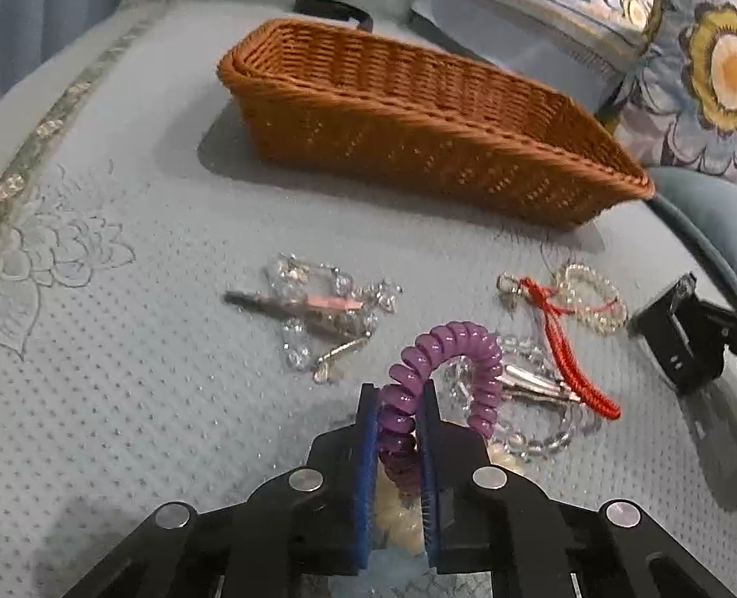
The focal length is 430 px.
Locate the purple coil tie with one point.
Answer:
[449,367]

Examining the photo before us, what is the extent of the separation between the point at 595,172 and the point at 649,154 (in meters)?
0.329

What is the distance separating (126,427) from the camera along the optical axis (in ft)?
0.408

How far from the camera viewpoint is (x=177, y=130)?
263 millimetres

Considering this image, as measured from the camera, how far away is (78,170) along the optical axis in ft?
0.700

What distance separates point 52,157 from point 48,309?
0.470 feet

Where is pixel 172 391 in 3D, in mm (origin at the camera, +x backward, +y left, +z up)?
(-139, 70, -33)

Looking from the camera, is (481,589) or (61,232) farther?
(61,232)

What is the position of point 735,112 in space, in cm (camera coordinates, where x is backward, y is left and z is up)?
(-37.9, -49.2, 25.4)

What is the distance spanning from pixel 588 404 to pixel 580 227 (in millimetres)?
178

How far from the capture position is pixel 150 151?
0.788 ft

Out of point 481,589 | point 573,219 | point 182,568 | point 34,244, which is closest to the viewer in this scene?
point 182,568

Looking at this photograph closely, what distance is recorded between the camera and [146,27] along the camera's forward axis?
513 millimetres

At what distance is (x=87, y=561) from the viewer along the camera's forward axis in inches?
3.54

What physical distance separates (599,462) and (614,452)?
0.012 m

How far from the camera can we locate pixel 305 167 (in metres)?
0.254

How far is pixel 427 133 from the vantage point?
0.687 feet

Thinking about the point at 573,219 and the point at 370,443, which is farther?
the point at 573,219
